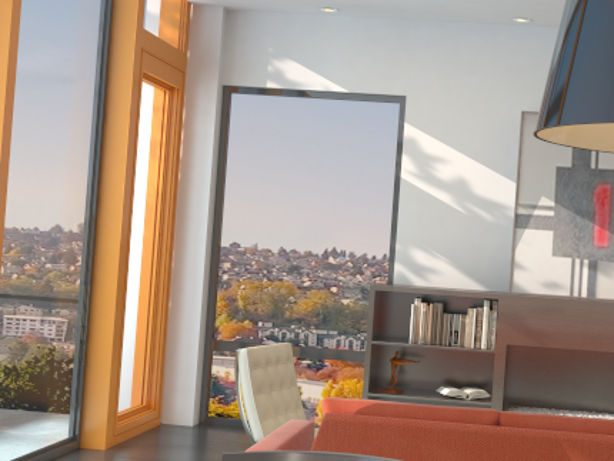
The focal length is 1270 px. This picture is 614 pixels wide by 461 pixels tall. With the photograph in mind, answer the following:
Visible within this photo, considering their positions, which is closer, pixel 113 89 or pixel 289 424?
pixel 289 424

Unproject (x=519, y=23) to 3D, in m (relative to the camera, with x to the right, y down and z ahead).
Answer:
(1.56, -1.53, 9.24)

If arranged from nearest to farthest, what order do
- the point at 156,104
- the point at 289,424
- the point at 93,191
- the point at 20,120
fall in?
the point at 289,424 < the point at 20,120 < the point at 93,191 < the point at 156,104

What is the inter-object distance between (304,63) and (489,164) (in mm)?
1589

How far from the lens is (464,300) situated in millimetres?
9195

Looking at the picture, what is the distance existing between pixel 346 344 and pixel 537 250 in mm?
1645

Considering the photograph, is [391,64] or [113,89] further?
[391,64]

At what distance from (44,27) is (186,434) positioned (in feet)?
10.6

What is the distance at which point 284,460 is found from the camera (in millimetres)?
2710

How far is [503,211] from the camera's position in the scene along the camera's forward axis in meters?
9.32

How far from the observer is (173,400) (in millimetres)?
9569

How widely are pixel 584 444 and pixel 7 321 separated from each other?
3.75 metres

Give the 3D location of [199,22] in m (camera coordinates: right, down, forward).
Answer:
(-0.80, -1.57, 9.61)

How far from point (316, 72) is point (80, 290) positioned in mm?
2571

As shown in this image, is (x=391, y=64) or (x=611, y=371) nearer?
(x=611, y=371)

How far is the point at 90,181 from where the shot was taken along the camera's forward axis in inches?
325

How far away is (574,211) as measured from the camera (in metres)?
8.97

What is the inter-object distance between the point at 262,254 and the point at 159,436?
159cm

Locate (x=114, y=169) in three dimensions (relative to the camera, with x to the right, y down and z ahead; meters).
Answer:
(-1.23, -0.40, 8.32)

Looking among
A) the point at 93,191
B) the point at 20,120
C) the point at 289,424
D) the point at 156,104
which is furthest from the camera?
the point at 156,104

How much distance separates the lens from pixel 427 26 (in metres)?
9.44

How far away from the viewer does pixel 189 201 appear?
377 inches

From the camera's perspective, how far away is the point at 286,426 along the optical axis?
212 inches
